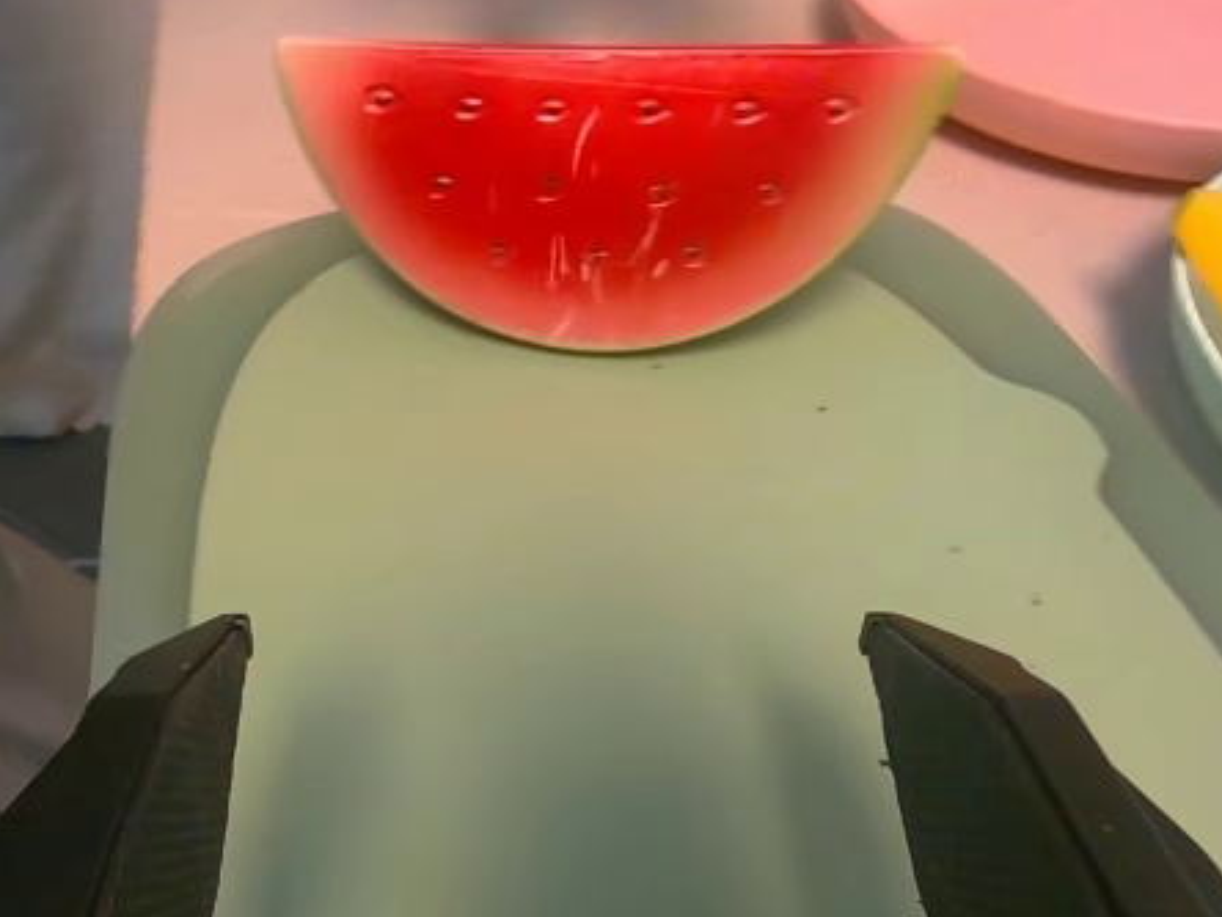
the watermelon wedge at pixel column 576, row 196 - width - 62 mm
estimated depth of the watermelon wedge at pixel column 576, row 196 - 226 mm
the watermelon wedge at pixel column 576, row 196 major axis length - 115 mm
